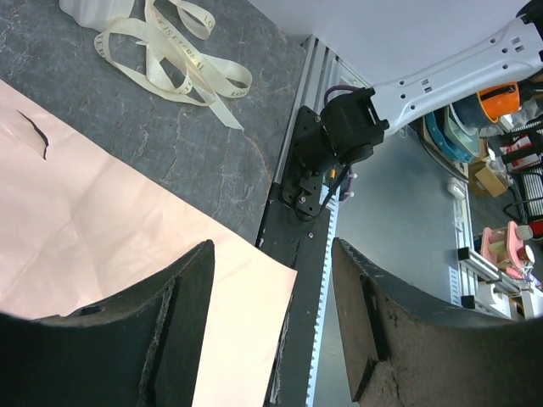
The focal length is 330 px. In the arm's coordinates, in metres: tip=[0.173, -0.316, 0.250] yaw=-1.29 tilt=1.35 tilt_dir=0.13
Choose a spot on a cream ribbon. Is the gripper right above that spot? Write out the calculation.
Cream ribbon: pixel (208, 74)
Where the gripper would land: (140, 307)
Error right in the picture ≈ 0.039 m
Error up in the picture ≈ 0.325 m
Picture right, in the arm's axes = (cos(yaw), sin(yaw)) = (cos(-1.29), sin(-1.29)) = (0.277, -0.961)
Picture up, in the arm's axes = (-sin(yaw), cos(yaw)) = (0.961, 0.277)
Move = error right · picture right + error up · picture up = 0.039 · (0.277, -0.961) + 0.325 · (0.961, 0.277) = (0.323, 0.053) m
Target = tip + move = (0.173, -0.316) + (0.323, 0.053) = (0.496, -0.263) m
Length of the move = √(0.323² + 0.053²) = 0.327 m
Lined up (within 0.02 m)? 0.327 ≥ 0.02, so no
